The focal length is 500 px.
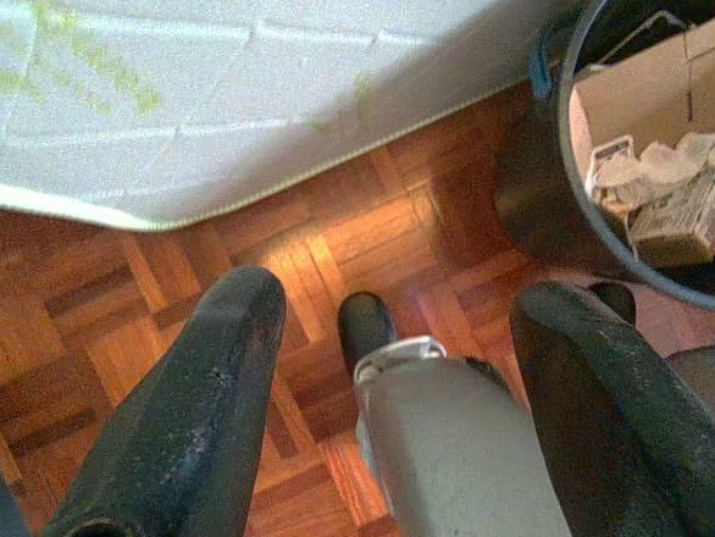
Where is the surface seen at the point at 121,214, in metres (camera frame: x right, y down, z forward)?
(-0.220, -0.050, 0.454)

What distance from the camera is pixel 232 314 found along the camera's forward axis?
0.077 meters

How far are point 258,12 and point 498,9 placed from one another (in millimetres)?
212

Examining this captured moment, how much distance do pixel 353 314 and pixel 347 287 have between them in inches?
1.47

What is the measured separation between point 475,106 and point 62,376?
0.627 meters

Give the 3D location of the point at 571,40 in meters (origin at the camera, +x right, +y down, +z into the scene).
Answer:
(0.144, -0.153, 0.323)

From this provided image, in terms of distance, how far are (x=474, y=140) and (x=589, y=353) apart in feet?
1.922

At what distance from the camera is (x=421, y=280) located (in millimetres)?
627

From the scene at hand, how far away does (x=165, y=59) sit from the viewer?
0.248 m

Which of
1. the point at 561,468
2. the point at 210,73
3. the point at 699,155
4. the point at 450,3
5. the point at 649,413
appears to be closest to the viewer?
the point at 649,413

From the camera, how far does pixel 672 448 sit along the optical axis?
5.8cm

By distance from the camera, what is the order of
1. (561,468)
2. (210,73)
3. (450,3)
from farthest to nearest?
(450,3)
(210,73)
(561,468)

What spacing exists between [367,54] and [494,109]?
1.053ft

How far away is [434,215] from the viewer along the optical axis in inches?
24.61

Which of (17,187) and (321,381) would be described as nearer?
(17,187)

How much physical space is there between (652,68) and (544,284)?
1.343ft

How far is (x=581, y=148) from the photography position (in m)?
0.429

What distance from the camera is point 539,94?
41.1 cm

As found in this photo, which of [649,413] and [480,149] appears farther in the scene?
[480,149]

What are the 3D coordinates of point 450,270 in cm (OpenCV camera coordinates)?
(12.0, 0.3, 62.5)

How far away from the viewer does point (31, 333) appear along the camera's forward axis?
0.622m

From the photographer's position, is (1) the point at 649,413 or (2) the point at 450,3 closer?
(1) the point at 649,413

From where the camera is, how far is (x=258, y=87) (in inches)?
12.65
